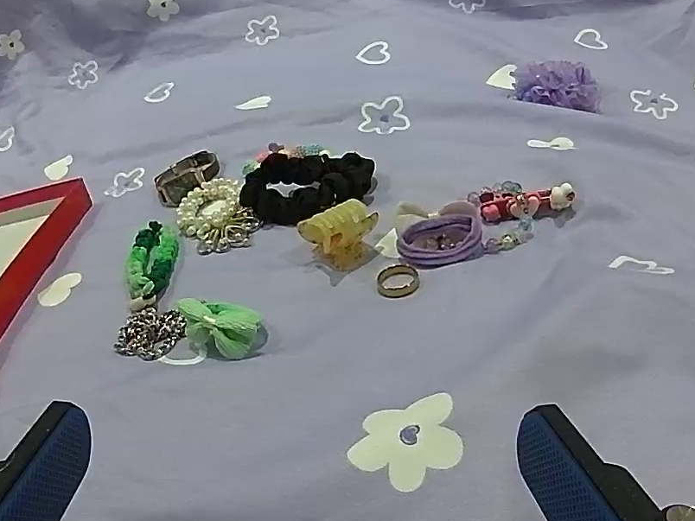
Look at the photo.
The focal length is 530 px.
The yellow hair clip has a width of 4.2 cm.
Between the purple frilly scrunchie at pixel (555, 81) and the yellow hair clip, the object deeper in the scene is the purple frilly scrunchie.
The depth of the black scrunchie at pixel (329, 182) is 34.6 cm.
